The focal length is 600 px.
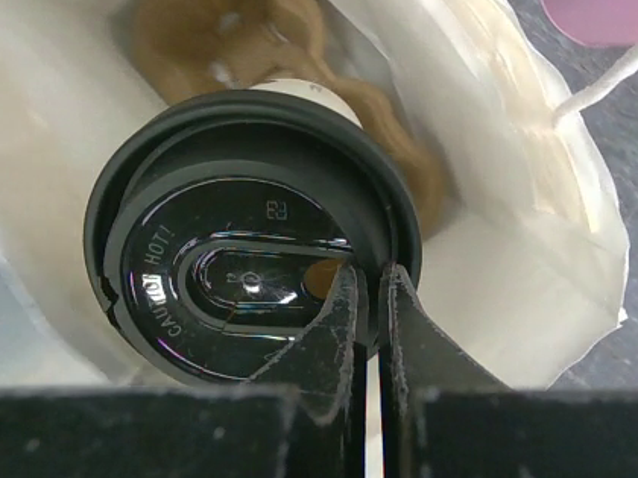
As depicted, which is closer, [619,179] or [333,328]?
[333,328]

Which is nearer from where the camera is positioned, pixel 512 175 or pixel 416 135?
pixel 512 175

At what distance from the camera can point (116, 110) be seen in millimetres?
270

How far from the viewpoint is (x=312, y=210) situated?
144 mm

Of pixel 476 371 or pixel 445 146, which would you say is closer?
pixel 476 371

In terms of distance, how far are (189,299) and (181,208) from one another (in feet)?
0.083

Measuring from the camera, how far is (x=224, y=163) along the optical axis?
137 millimetres

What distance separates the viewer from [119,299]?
0.159 meters

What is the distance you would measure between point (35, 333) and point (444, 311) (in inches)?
12.59

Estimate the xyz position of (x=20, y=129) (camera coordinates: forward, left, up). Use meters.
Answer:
(0.199, 0.095, 0.036)

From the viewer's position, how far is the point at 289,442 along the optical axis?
0.138 feet

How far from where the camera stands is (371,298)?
0.469 feet

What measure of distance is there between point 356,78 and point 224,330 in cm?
24.7

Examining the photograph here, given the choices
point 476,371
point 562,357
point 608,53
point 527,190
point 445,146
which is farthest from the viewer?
point 608,53

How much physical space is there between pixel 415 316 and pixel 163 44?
31.4cm

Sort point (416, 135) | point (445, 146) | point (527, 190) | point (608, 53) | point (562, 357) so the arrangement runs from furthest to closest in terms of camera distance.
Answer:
point (608, 53)
point (416, 135)
point (445, 146)
point (527, 190)
point (562, 357)

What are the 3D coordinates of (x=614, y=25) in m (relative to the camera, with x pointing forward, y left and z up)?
(0.329, -0.176, 0.128)

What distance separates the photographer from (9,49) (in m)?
0.214

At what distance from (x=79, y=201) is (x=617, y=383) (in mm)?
454

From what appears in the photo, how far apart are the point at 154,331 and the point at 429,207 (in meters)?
0.207

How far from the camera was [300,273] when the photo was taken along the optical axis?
0.153m

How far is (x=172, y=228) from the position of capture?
5.88 inches

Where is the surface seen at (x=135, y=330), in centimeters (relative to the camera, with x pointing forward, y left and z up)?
(16.3, 4.7, -2.3)
